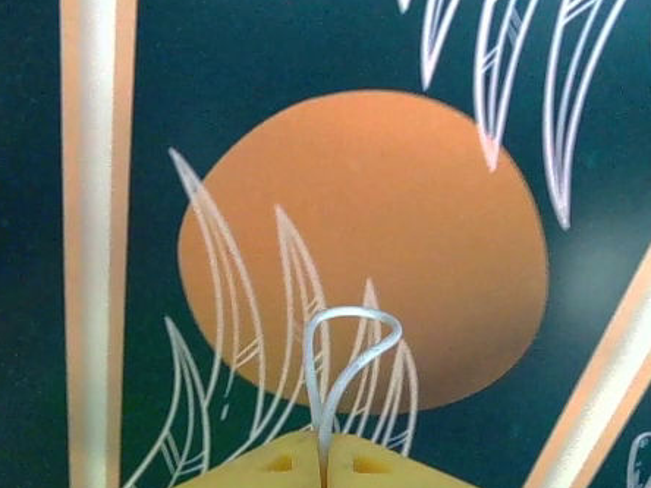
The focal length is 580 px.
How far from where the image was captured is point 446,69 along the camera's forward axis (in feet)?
0.998

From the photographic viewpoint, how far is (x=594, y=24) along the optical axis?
28.9 cm

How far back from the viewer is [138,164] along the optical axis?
341 millimetres

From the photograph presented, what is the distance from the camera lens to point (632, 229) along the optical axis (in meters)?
0.334

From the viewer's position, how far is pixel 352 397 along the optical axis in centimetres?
40.6

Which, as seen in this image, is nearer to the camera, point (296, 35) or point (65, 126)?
point (296, 35)

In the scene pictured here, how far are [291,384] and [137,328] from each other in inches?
4.47

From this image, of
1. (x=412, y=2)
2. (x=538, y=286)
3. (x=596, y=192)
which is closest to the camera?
(x=412, y=2)

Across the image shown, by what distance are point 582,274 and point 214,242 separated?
0.224m

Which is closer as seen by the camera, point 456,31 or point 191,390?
point 456,31

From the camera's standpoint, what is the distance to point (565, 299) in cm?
35.8

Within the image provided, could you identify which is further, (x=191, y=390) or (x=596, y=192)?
(x=191, y=390)

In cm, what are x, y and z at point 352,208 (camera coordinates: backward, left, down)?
(-34.3, -1.6, -2.1)

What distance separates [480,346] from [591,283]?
7.8cm

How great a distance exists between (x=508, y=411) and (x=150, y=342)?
0.827ft

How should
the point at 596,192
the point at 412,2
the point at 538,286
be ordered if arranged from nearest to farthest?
the point at 412,2, the point at 596,192, the point at 538,286

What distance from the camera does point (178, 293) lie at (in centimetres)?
38.0

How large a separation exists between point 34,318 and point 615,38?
0.396 metres

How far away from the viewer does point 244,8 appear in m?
0.298

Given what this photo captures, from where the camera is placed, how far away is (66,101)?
0.328m

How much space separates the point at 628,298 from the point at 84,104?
34.1 centimetres

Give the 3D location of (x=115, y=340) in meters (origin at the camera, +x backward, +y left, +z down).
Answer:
(-0.402, 0.148, 0.068)

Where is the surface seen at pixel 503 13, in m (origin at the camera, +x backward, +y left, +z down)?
(-0.290, -0.088, -0.114)
